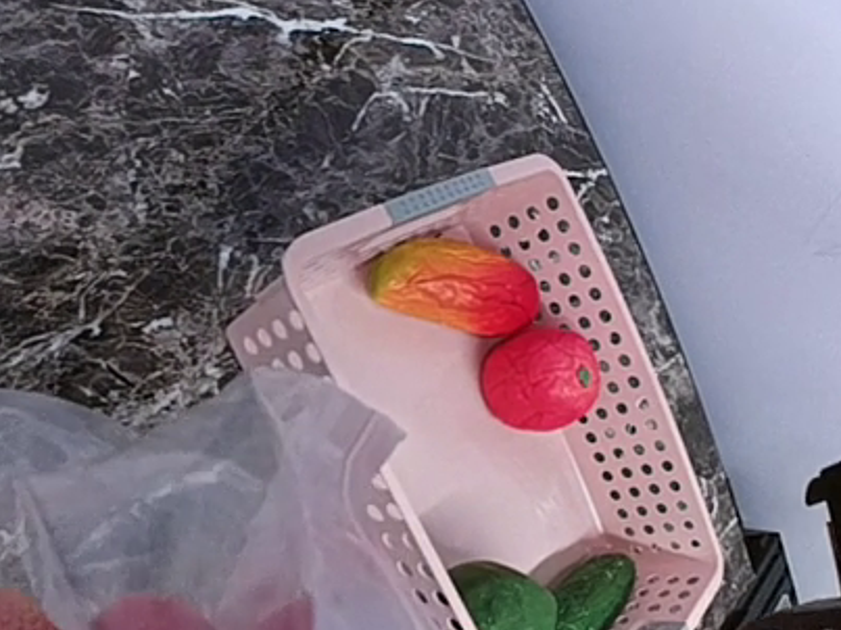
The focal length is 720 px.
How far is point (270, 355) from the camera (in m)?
0.32
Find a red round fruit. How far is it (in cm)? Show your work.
Pixel: (539, 378)
Opposite edges: (481, 380), (599, 380)
Size in the image = 599 - 481 = 118 px
Real size ≈ 7.0 cm
Depth = focal length * real size / size in the image = 720 * 7.0 / 118 = 42.7 cm
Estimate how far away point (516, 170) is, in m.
0.37
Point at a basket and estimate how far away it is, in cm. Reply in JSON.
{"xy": [470, 491], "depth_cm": 41.7}
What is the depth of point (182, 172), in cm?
34.2
